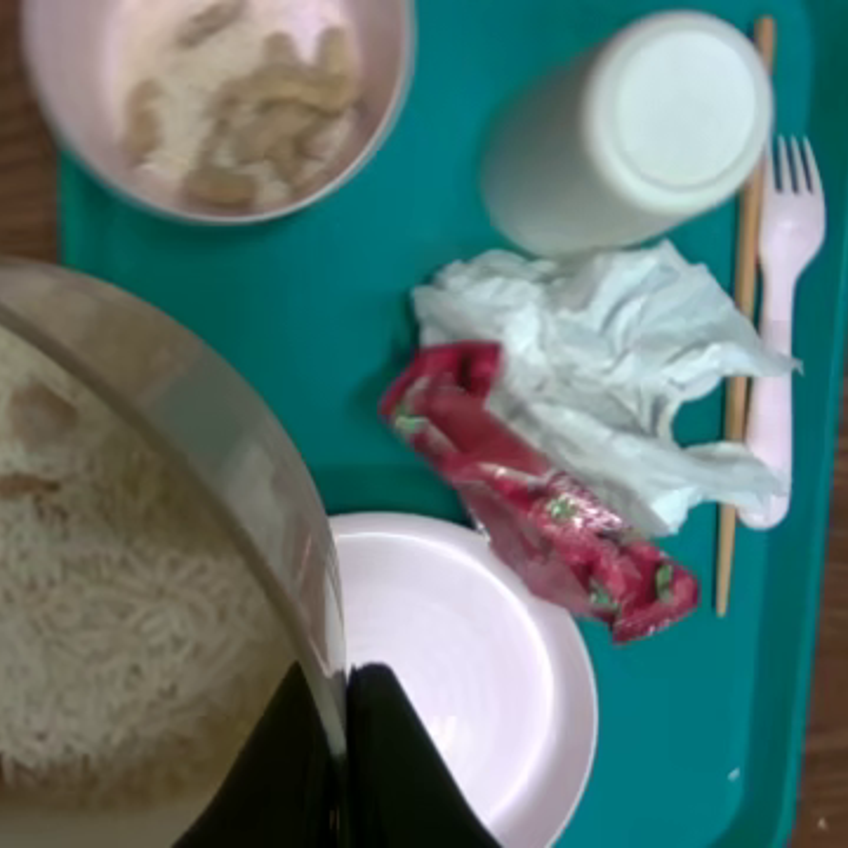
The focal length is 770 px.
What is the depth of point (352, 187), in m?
0.291
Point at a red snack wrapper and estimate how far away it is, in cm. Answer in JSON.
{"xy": [566, 542], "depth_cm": 25.6}
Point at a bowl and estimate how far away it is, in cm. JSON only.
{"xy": [90, 38], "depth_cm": 26.2}
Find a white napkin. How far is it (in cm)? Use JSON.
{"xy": [625, 333], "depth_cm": 28.0}
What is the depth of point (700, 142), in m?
0.215
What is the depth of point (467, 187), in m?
0.294
